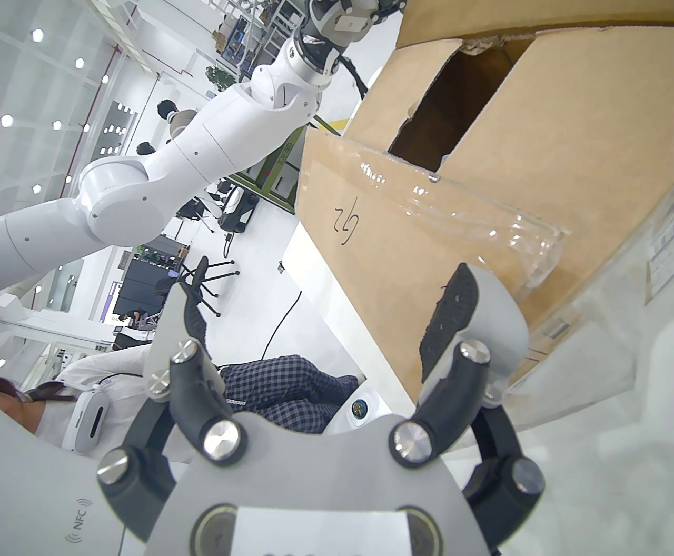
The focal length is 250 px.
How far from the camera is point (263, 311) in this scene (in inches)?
85.52

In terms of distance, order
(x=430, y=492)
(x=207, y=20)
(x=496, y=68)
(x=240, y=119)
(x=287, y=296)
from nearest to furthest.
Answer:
(x=430, y=492) → (x=496, y=68) → (x=240, y=119) → (x=287, y=296) → (x=207, y=20)

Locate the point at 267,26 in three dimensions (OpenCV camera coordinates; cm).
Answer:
(-100.7, -415.5, 406.8)

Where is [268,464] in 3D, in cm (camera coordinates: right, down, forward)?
(-1.3, 4.3, 5.4)

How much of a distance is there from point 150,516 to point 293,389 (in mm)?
808

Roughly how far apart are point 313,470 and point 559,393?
0.271 m

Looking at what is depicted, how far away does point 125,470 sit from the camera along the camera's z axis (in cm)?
5.7

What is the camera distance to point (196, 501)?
0.048 m

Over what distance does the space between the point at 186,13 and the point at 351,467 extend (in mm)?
6754

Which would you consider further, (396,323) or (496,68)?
(496,68)

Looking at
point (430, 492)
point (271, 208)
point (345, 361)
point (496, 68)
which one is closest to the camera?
point (430, 492)

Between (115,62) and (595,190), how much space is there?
300.83 inches

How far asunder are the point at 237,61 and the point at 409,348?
19.962 feet

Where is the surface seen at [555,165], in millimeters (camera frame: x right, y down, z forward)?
(118, -53, 119)

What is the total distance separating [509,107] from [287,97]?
0.302 meters

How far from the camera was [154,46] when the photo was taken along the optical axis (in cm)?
468.2

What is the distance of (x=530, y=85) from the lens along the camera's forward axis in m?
0.141

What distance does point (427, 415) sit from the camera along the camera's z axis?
2.49 inches

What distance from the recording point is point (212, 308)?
328.5cm

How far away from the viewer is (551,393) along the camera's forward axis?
21.1 centimetres

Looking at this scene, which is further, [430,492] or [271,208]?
[271,208]

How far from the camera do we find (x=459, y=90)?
0.261 metres
